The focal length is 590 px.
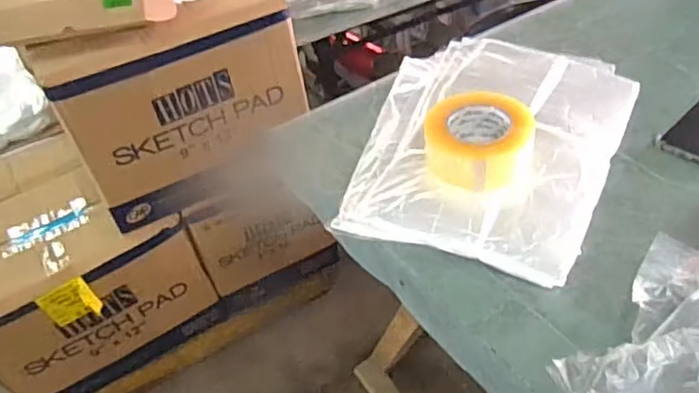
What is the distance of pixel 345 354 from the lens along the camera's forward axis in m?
1.58

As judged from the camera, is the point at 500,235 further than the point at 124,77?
No

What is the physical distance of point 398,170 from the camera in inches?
29.75

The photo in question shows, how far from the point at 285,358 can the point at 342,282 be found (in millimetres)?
255

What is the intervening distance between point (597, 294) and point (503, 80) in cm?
37.0

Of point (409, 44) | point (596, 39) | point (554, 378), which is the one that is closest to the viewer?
point (554, 378)

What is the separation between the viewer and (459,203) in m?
0.68

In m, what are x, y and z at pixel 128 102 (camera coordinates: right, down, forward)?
(-0.415, -0.179, 1.189)

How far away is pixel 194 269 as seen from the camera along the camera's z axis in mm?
1493

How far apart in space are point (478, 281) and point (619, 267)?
0.509 ft

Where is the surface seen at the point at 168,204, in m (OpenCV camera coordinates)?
(-0.397, 0.019, 1.368)

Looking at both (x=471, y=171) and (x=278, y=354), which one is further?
(x=278, y=354)

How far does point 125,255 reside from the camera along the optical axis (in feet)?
4.55

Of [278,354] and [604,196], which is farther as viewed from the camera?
[278,354]

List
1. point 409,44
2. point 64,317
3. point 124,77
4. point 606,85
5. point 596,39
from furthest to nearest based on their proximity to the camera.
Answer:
point 409,44
point 64,317
point 124,77
point 596,39
point 606,85

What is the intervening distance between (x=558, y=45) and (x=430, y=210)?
503 mm

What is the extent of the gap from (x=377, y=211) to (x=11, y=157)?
1.31 m

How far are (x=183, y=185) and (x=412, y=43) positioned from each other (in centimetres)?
112.6

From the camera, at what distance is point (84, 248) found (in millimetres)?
1406

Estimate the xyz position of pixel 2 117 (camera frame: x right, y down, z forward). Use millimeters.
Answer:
(-923, -210, 1707)

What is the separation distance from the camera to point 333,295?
165.7 centimetres

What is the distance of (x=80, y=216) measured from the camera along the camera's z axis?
4.638 feet

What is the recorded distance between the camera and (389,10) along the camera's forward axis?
5.065ft
